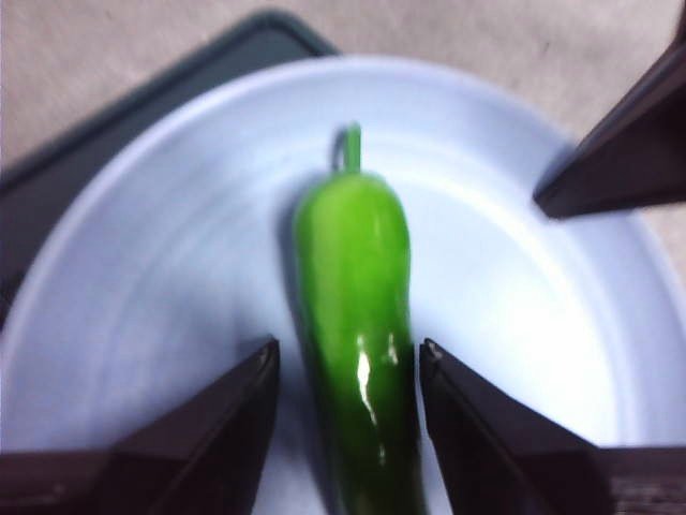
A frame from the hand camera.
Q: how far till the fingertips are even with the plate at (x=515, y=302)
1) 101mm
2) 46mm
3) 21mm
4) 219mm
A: 2)
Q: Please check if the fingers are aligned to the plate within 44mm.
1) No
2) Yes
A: 1)
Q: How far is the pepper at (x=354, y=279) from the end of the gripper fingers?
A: 23mm
